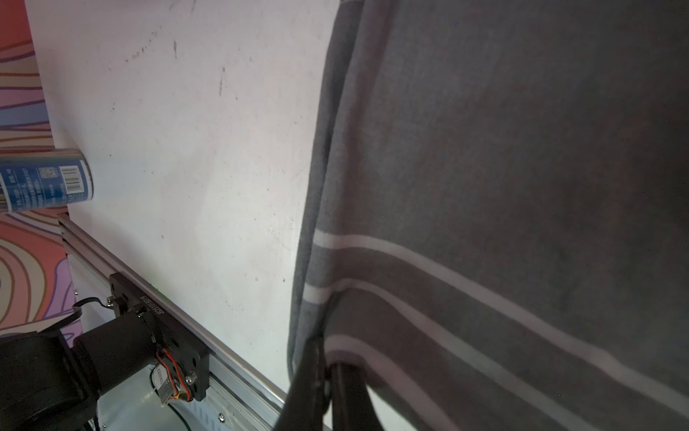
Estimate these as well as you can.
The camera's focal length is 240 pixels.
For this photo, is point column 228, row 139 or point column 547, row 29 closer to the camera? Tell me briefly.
Looks like point column 547, row 29.
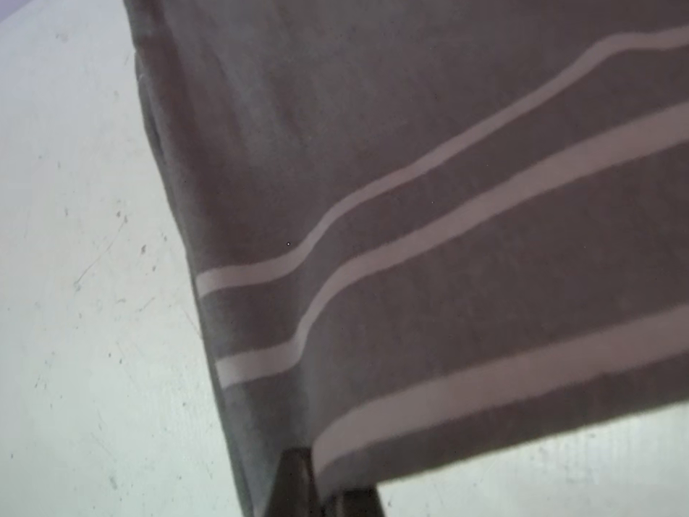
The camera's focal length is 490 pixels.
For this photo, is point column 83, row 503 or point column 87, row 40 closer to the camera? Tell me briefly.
Looks like point column 87, row 40.
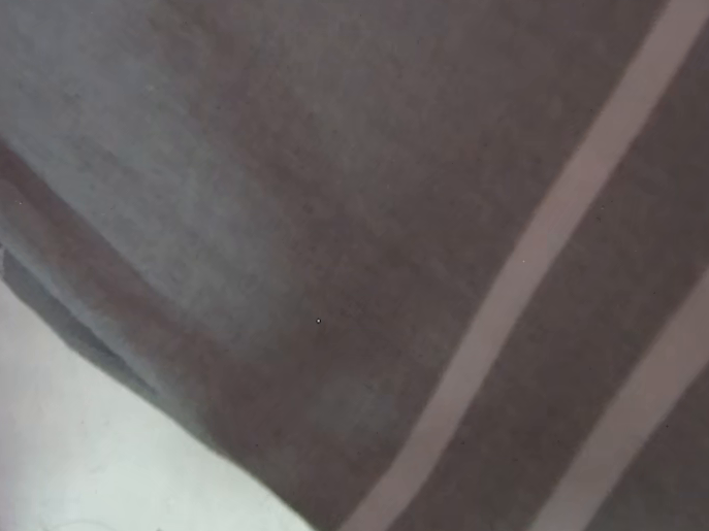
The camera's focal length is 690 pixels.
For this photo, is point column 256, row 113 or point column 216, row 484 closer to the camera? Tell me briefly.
Looks like point column 256, row 113.
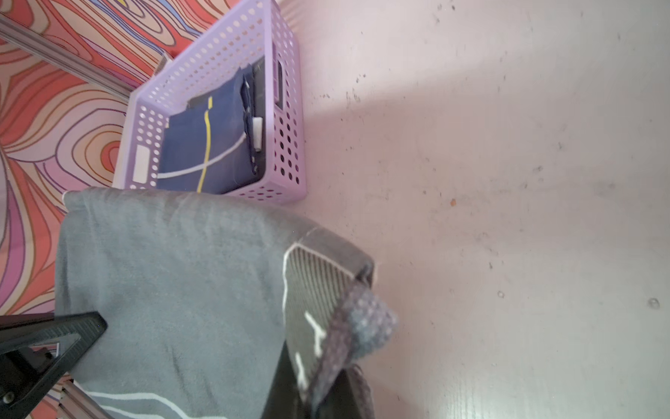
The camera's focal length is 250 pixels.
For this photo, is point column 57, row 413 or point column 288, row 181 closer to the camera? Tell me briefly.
Looks like point column 288, row 181.
